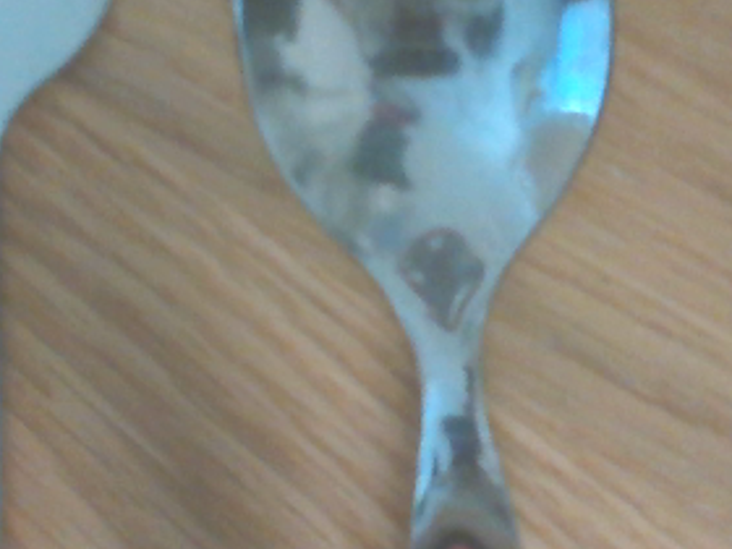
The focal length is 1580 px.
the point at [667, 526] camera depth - 15.6 cm
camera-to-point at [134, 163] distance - 15.1 cm
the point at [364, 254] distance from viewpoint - 14.8 cm
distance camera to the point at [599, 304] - 15.5 cm
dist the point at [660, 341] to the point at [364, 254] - 3.0 cm
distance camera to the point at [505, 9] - 14.6 cm
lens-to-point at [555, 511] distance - 15.5 cm
